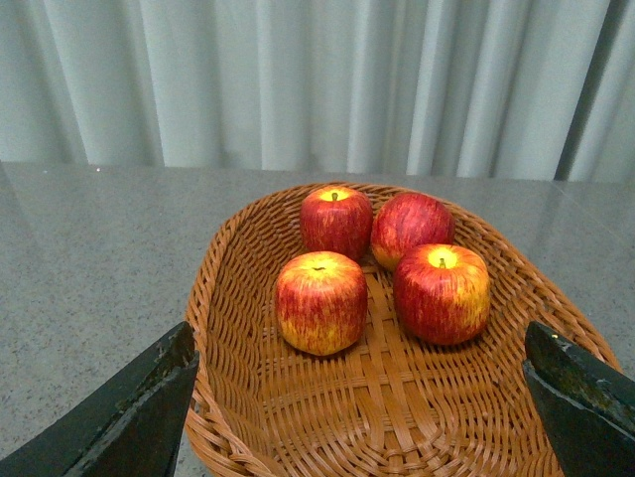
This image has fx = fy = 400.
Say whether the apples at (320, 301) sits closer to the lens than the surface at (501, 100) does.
Yes.

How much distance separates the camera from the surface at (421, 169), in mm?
654 millimeters.

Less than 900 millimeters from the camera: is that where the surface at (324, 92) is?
Yes.

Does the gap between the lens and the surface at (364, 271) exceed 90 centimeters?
No.

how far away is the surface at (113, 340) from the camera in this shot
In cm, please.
30.8 centimeters.

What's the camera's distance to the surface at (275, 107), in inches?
23.7 inches.

